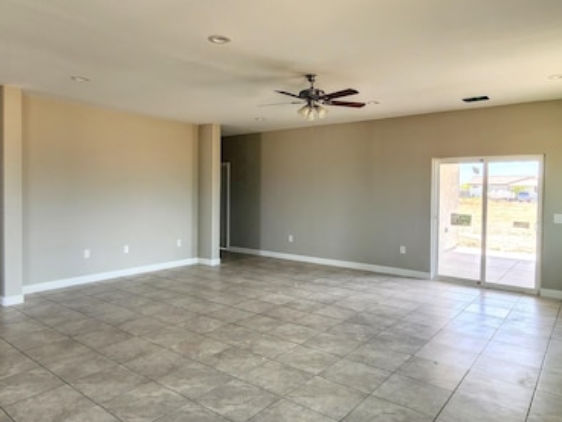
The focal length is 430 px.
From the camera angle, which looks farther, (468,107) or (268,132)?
(268,132)

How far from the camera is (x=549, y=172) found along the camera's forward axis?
6.06 metres

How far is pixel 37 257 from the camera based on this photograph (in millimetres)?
5800

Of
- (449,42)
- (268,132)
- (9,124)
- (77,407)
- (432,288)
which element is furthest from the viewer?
(268,132)

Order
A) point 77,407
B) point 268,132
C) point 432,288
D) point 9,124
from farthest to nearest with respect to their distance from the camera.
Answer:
1. point 268,132
2. point 432,288
3. point 9,124
4. point 77,407

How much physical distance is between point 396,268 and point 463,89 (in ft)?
10.5

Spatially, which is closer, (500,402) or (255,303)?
(500,402)

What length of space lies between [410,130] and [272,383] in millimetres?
5186

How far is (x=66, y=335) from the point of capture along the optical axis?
412cm

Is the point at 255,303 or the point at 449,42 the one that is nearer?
the point at 449,42

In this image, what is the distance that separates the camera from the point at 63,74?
177 inches

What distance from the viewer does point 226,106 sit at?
6.29 metres

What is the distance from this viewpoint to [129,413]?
2726 mm

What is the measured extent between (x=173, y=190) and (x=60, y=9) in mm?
5049

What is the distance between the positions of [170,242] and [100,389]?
15.8 ft

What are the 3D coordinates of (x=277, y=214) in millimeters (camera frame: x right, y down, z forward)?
(-104, 82, 8961)

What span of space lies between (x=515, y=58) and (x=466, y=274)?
3699 mm

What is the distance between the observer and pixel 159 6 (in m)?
2.83

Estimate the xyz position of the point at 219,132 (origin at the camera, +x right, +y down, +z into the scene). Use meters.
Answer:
(-1.19, -1.48, 8.11)

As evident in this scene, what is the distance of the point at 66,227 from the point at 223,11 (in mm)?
4543

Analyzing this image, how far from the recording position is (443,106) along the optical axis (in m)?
6.43

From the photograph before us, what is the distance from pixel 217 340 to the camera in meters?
4.12

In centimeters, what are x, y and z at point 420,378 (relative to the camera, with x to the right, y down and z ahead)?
(107, 129, 342)
